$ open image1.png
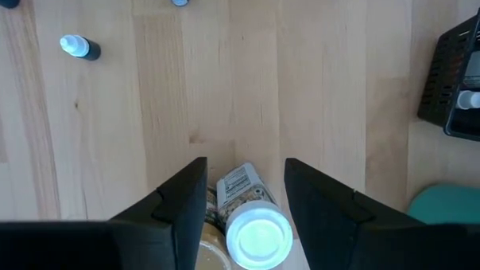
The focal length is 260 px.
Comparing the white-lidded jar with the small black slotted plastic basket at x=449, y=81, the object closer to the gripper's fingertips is the white-lidded jar.
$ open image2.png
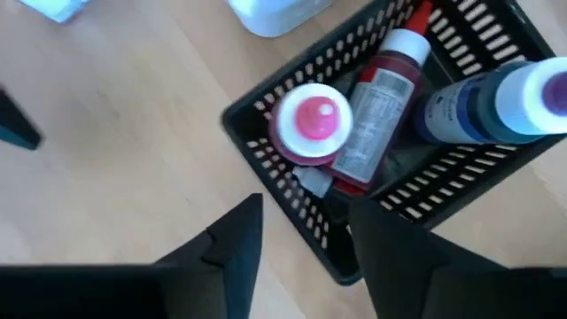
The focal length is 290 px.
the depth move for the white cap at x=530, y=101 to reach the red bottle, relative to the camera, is farther
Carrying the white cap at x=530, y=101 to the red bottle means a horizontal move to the left in the frame.
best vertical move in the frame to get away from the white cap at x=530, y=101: down
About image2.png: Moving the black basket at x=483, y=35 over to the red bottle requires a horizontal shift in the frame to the left.
